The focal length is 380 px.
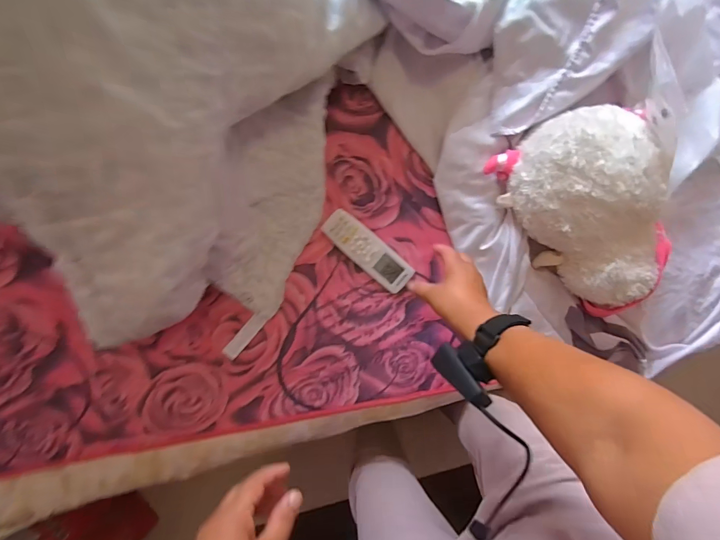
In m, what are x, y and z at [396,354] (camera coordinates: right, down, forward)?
(0.063, 0.141, 0.637)

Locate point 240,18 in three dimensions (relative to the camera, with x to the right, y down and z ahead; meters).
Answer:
(-0.118, -0.249, 0.385)

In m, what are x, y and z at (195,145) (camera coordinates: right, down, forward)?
(-0.159, -0.121, 0.381)

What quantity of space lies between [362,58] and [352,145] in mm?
123

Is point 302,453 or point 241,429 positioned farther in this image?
point 302,453

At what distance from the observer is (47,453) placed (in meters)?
0.617

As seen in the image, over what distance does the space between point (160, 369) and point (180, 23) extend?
19.86 inches

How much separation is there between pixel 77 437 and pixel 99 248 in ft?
1.313

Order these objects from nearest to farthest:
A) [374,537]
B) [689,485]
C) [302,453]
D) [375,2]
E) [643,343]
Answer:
1. [689,485]
2. [375,2]
3. [374,537]
4. [643,343]
5. [302,453]

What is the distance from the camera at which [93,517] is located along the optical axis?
2.828ft

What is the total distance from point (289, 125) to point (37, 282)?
1.497 ft

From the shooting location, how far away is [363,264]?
0.619m

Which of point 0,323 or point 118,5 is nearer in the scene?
point 118,5

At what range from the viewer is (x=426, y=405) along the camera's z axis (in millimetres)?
655

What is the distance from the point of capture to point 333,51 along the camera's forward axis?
18.72 inches

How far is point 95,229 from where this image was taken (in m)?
0.399

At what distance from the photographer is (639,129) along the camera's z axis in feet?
1.593

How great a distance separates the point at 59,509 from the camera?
0.651 metres

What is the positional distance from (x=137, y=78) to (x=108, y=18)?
1.65 inches

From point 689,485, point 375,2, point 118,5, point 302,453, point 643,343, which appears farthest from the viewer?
point 302,453

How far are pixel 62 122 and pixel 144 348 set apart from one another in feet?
1.274

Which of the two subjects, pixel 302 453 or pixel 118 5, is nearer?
pixel 118 5

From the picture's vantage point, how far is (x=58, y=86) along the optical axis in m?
0.313
